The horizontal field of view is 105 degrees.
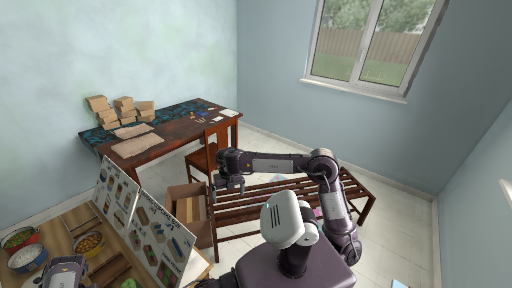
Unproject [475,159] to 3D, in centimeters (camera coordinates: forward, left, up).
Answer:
(189.0, -210.4, -14.9)

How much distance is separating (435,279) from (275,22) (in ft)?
10.676

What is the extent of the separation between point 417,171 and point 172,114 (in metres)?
3.082

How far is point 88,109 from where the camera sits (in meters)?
1.980

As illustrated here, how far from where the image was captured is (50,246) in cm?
97.2

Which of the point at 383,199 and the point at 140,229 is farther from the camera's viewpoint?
the point at 383,199

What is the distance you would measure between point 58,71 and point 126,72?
542 millimetres

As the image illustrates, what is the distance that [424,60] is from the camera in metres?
1.973

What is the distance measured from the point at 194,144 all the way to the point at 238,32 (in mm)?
1938

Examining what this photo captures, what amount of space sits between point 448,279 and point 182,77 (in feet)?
11.023

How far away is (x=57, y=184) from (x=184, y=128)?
4.476 ft

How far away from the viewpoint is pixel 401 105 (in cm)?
223.4

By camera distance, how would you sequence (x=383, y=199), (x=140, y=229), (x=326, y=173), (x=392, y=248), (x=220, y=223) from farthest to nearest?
(x=383, y=199), (x=392, y=248), (x=220, y=223), (x=140, y=229), (x=326, y=173)

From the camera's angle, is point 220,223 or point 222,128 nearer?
point 220,223

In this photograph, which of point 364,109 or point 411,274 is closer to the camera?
point 411,274

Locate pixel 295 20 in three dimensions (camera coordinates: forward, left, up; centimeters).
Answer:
(255.7, -51.2, 160.1)

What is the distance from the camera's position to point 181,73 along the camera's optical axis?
2.651 meters

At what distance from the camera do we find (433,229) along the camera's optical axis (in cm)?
207.9

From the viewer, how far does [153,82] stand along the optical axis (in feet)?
7.866

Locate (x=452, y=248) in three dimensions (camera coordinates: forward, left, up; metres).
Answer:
(1.635, -1.629, -0.866)

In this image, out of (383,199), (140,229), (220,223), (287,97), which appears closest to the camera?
(140,229)

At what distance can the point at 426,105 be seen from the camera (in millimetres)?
2102

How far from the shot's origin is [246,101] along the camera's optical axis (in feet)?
11.887
